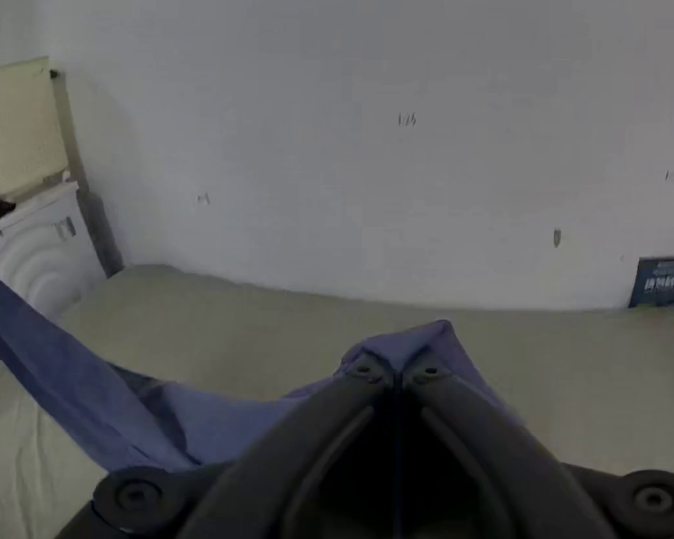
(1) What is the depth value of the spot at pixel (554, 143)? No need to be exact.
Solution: 63 cm
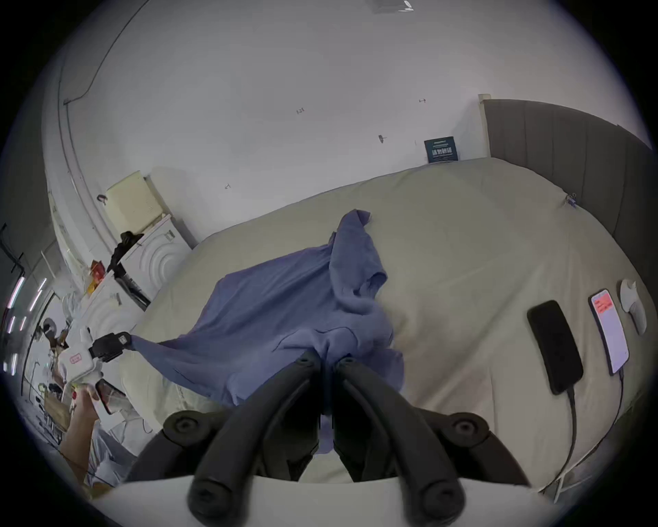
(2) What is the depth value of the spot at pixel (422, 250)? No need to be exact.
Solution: 39 cm
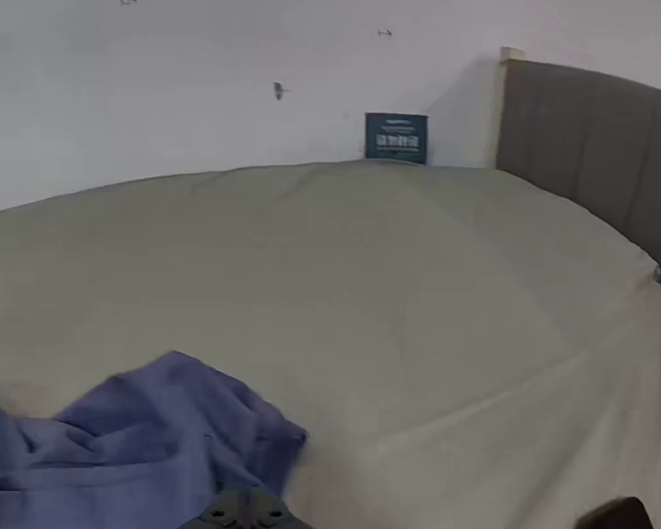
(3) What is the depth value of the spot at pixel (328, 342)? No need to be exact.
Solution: 32 cm
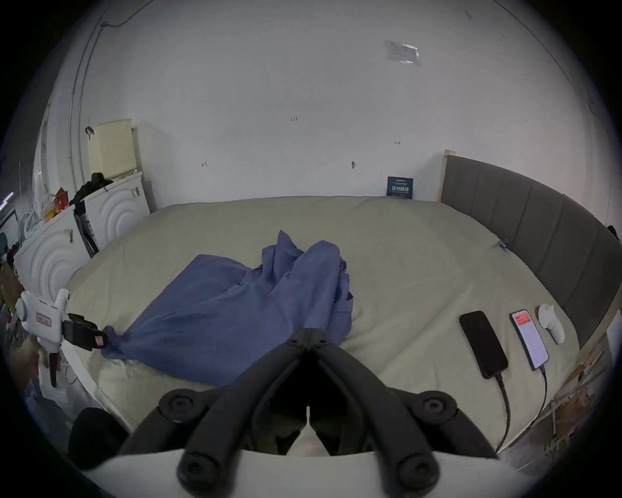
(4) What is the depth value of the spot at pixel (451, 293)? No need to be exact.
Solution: 33 cm
